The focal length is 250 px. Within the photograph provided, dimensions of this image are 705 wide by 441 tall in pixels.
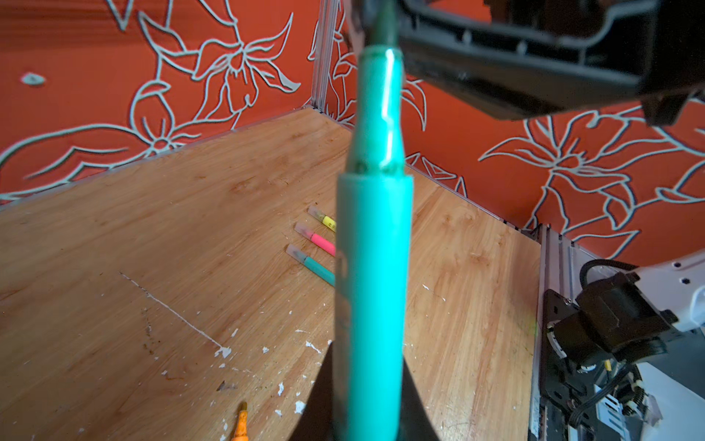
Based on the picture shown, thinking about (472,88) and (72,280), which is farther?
(72,280)

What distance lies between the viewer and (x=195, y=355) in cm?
28.0

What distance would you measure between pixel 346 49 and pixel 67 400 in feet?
2.605

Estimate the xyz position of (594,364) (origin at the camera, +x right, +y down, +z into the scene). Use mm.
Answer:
(346, 209, 362)

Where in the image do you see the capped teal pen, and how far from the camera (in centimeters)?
[316, 265], 38.0 centimeters

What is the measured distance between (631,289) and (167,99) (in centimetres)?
77.6

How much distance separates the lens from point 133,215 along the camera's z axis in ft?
1.239

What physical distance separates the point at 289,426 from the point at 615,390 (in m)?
0.478

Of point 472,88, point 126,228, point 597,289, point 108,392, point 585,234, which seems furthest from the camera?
point 585,234

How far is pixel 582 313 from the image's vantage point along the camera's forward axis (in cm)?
35.6

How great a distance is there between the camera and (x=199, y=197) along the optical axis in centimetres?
42.9

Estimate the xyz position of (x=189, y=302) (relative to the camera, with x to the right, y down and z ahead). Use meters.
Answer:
(-0.216, 0.108, 0.315)

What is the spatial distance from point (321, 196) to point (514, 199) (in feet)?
1.628

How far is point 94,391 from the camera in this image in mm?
242

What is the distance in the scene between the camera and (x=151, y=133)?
0.472 m

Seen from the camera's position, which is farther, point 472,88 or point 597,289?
point 597,289

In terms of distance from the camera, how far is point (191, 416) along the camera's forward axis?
0.247 metres

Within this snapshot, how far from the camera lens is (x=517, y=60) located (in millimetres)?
70
